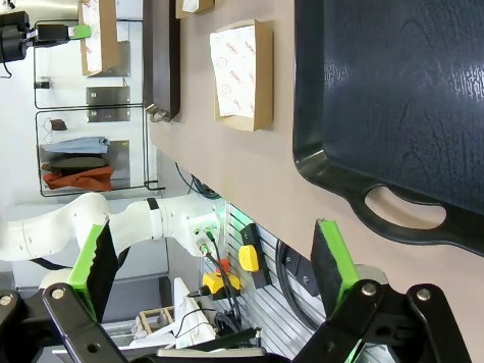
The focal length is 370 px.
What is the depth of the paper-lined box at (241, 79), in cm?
51.0
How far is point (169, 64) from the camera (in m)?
0.818
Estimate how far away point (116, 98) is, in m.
4.062
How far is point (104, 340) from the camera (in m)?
0.075
